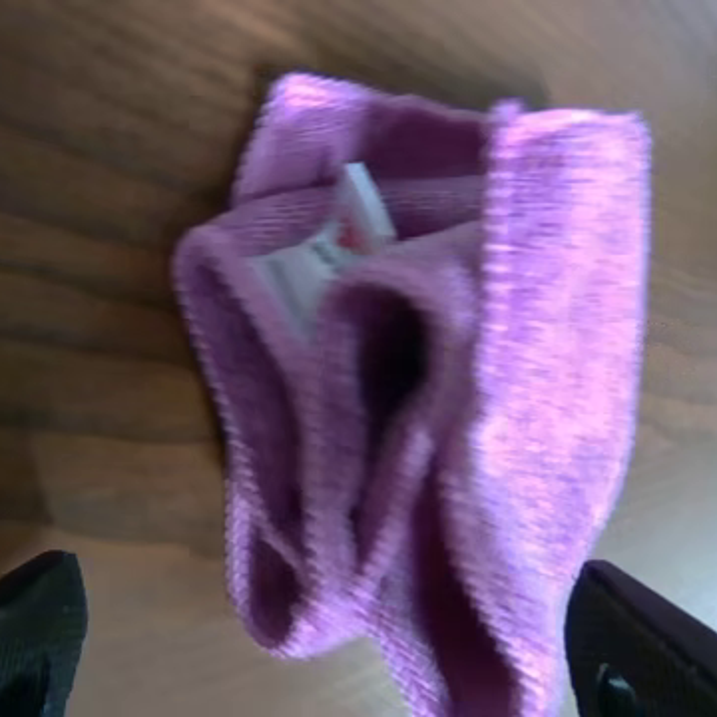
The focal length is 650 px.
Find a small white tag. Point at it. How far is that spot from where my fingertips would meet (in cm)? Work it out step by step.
Where the fingertips would meet: at (315, 587), depth ≈ 9.5 cm
Small white tag: at (301, 267), depth ≈ 11.7 cm
Ahead = object depth - fingertip depth = 11.7 - 9.5 = 2.2 cm
Right of the fingertips ≈ -0.3 cm
Down from the fingertips ≈ -5.0 cm
Straight-line distance = √(ahead² + right² + down²) = √(2.2² + (-0.3)² + (-5.0)²) = 5.5 cm
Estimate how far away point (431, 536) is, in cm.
11.1
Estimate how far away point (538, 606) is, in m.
0.11
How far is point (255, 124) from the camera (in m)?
0.14
